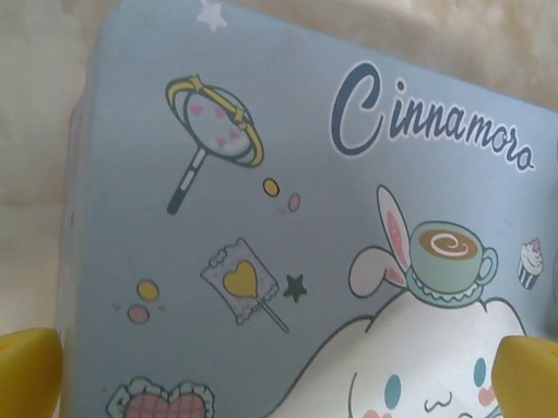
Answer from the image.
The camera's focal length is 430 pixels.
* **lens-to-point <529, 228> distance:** 13.3 centimeters
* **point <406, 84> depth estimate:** 10.6 centimeters
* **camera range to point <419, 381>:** 10.9 centimeters
